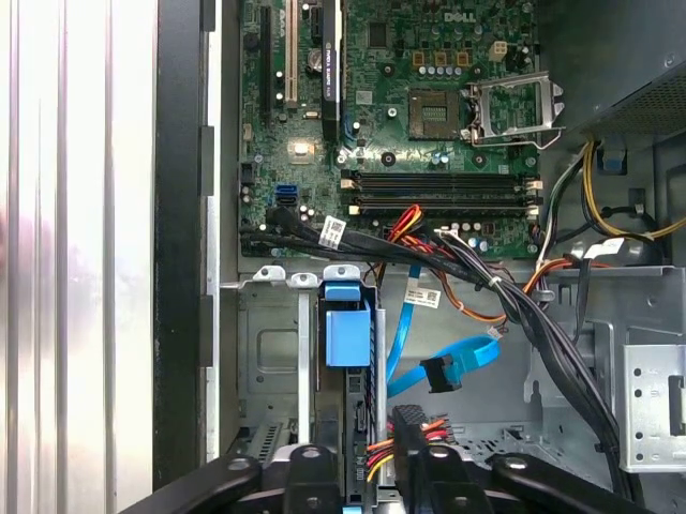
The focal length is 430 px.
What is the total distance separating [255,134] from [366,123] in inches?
3.56

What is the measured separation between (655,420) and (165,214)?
0.247m

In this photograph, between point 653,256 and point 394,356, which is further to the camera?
point 653,256

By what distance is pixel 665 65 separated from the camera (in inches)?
9.04

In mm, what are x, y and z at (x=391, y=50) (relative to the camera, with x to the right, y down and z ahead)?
(43, -176, 352)

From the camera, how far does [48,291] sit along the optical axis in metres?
0.353

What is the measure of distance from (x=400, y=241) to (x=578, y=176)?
0.181 meters

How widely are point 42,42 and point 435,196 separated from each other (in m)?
0.358

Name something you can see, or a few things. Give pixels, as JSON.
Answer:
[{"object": "thin flat light-blue cable", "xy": [472, 351]}]

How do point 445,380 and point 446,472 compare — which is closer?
point 446,472

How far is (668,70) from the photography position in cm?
22.8

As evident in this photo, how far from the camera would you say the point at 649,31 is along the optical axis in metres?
0.242

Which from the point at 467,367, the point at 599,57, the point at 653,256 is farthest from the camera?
the point at 653,256

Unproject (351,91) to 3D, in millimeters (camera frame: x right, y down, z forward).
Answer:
(9, -140, 350)

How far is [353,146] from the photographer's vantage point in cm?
34.8

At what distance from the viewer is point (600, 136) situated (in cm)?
32.9

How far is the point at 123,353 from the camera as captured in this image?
0.355 metres

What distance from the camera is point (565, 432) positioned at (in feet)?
1.043
